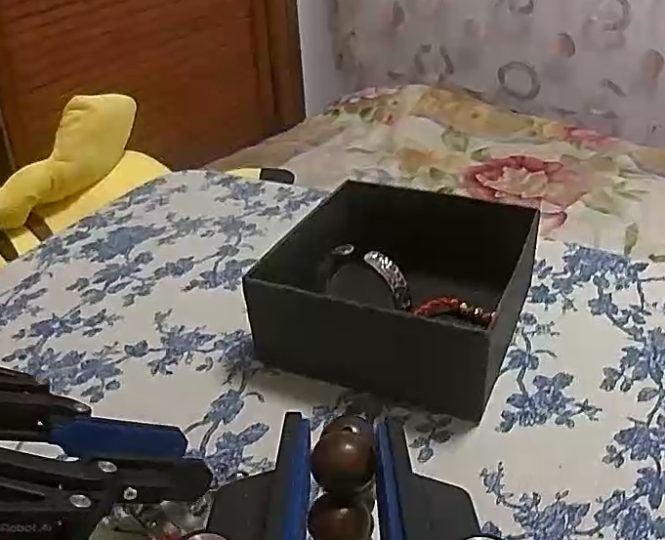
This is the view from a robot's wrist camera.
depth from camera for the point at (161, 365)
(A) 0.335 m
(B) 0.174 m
(A) 0.335 m
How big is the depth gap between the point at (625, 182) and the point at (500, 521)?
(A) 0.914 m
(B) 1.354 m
(A) 0.914 m
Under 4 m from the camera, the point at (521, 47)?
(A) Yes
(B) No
(A) Yes
